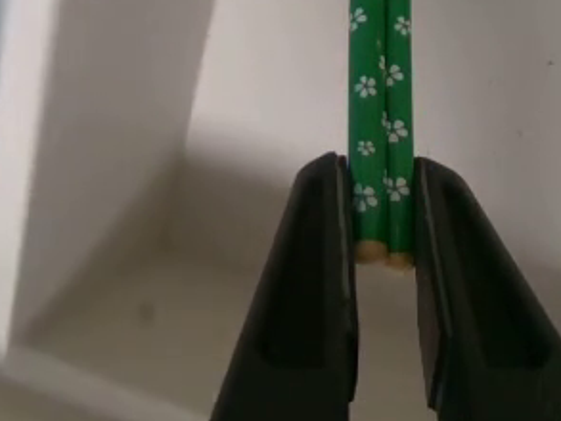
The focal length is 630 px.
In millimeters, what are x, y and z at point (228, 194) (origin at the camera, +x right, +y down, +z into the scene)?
(-27, -9, 348)

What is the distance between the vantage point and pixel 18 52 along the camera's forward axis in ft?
0.698

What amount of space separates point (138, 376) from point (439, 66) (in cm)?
19.7

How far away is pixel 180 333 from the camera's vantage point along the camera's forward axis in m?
0.291

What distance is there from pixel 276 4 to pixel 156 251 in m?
0.148

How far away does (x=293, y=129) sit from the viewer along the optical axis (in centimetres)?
32.9

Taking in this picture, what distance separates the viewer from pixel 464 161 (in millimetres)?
309

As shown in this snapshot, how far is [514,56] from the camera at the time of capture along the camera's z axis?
292mm

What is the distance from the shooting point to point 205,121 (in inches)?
13.38

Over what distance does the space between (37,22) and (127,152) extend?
88 mm

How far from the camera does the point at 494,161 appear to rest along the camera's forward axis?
1.002ft

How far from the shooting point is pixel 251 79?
12.89 inches

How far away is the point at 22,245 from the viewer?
23.7cm

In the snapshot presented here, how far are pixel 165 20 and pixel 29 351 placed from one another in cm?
14.9

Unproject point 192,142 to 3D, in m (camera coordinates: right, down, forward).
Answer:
(-0.047, -0.037, 0.345)

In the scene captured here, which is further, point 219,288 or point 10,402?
point 219,288

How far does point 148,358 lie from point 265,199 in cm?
11.1

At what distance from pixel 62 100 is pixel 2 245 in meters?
0.058

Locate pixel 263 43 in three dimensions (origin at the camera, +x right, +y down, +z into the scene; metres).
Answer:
(-0.008, -0.086, 0.320)
